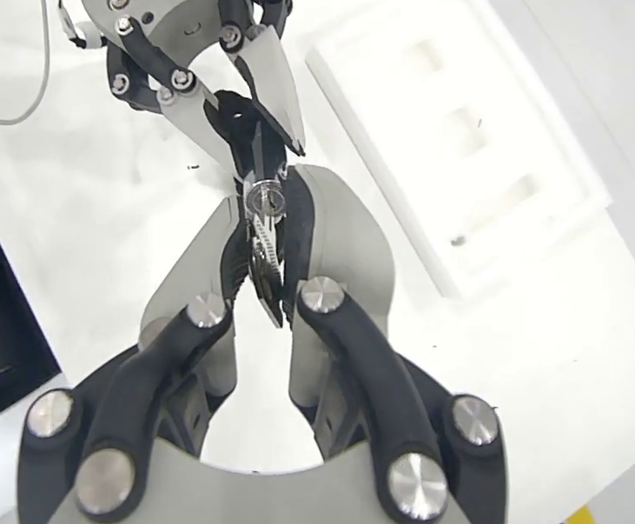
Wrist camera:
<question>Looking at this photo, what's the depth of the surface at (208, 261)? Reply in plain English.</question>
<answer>The scene depth at the surface at (208, 261) is 0.10 m.</answer>
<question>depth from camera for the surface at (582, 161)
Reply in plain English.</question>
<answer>The surface at (582, 161) sits 0.46 m from the camera.</answer>
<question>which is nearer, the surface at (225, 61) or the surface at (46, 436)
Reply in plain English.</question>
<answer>The nearer to the camera, of the surface at (225, 61) and the surface at (46, 436), is the surface at (46, 436).</answer>
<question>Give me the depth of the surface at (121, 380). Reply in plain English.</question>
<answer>The distance from the camera to the surface at (121, 380) comes out to 0.07 m.</answer>
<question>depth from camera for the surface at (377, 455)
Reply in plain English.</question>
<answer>The surface at (377, 455) sits 0.07 m from the camera.</answer>
